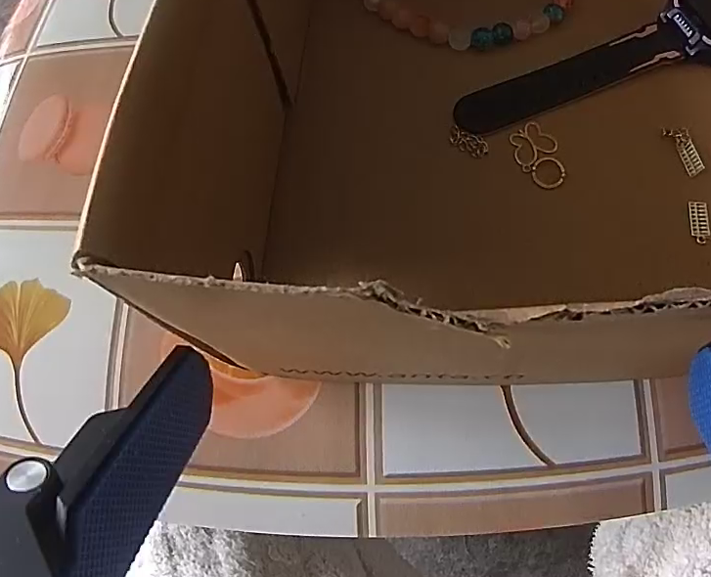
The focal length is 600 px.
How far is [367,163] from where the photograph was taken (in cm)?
23.3

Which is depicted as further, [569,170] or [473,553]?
[473,553]

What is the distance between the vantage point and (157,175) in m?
0.134

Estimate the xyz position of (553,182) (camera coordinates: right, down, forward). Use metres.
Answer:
(0.076, -0.040, 0.219)

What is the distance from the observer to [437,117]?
0.772ft

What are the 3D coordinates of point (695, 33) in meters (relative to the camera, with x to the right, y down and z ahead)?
(0.148, -0.109, 0.214)

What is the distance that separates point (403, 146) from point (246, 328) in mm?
127

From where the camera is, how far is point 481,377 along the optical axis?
0.191 metres

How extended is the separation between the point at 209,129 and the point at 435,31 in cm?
12.6

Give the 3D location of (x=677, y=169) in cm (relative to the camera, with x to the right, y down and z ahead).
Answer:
(12.9, -4.5, 21.3)

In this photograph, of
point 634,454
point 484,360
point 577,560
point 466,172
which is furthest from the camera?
point 577,560

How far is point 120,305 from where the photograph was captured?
0.746 feet

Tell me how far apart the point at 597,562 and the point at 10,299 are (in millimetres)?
302

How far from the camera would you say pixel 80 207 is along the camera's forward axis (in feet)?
0.802

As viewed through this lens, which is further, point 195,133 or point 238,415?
point 238,415

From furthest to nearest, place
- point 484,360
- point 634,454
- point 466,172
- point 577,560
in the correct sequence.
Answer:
point 577,560, point 466,172, point 634,454, point 484,360

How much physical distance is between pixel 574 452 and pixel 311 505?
0.295 ft

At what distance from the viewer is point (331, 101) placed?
245 millimetres

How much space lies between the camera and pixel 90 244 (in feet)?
0.357

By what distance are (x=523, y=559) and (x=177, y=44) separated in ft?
2.115

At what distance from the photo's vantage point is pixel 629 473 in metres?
0.183

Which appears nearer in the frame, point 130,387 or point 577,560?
point 130,387

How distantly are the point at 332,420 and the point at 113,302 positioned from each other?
0.323ft
